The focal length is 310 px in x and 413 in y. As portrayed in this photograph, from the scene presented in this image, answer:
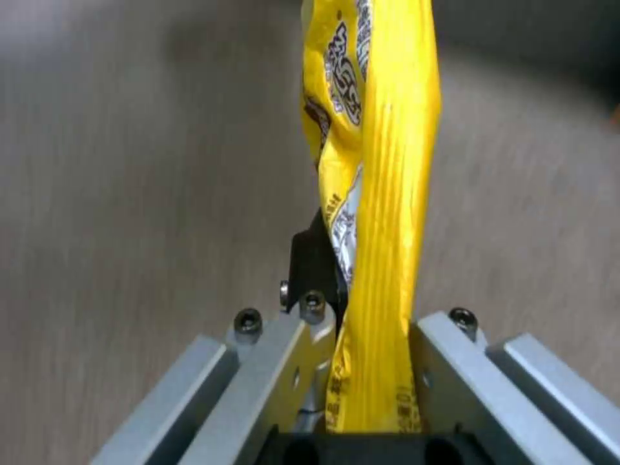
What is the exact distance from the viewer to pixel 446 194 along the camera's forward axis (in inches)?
11.31

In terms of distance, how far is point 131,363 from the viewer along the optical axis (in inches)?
6.50

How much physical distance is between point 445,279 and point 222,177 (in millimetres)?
179

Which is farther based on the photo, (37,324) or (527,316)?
(527,316)

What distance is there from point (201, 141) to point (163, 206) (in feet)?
0.198

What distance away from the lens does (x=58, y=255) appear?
0.184 metres

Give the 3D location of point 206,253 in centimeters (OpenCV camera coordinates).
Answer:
(-6.7, 1.0, 20.5)

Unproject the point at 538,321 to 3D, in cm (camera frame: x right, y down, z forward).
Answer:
(18.2, 5.3, 24.8)

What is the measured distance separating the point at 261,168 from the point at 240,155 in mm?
20

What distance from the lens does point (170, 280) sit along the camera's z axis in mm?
191

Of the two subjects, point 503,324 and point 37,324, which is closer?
point 37,324

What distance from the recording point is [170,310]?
0.182 m

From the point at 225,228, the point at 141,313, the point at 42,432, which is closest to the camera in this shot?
the point at 42,432

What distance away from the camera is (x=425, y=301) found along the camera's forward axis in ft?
0.727

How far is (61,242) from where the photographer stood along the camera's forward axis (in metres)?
0.189

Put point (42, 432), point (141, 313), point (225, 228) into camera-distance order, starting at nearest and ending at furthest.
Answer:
point (42, 432) < point (141, 313) < point (225, 228)

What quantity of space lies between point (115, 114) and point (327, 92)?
208 millimetres

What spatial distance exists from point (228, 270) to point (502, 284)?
0.212 meters

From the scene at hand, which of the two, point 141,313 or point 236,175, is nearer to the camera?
point 141,313

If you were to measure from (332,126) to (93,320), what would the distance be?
0.497 ft

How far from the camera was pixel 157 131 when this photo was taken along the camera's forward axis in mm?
249

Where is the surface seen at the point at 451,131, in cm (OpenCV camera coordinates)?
(16.5, -8.9, 36.5)

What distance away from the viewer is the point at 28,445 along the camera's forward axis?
0.141 meters
